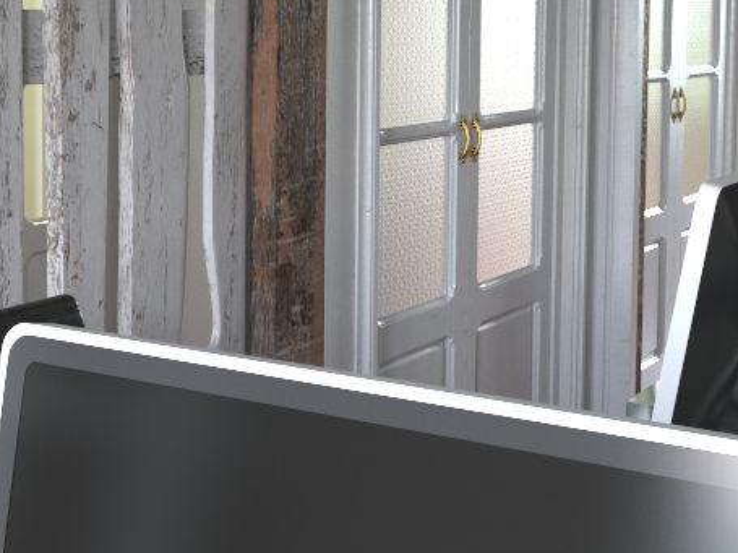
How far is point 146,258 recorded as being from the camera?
254 centimetres

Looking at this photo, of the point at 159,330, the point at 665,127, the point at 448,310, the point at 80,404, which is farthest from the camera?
the point at 665,127

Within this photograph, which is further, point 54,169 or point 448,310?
point 448,310

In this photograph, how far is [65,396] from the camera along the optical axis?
2.80 feet

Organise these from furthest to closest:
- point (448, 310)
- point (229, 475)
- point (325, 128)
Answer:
point (448, 310)
point (325, 128)
point (229, 475)

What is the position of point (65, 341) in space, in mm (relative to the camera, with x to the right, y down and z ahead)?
(-177, 37, 856)

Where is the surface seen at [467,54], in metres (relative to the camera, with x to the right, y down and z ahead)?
(0.24, -0.55, 3.49)

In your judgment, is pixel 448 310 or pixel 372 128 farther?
pixel 448 310

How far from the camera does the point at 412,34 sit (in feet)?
10.8

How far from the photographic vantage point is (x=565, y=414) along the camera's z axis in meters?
0.69

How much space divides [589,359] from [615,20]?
991 mm

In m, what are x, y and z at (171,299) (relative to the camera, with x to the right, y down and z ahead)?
(-0.35, 0.04, 2.61)

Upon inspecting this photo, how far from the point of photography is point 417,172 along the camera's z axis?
3.37 metres

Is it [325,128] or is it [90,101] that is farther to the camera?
[325,128]

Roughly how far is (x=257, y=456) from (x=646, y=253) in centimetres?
407

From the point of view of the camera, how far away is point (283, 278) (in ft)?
9.29

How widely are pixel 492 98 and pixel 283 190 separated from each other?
1036mm

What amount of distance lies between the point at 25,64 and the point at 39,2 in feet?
11.0

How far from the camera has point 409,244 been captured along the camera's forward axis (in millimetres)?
3375

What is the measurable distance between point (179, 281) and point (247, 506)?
73.3 inches

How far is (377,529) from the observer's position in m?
0.75

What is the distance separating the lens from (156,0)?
97.5 inches
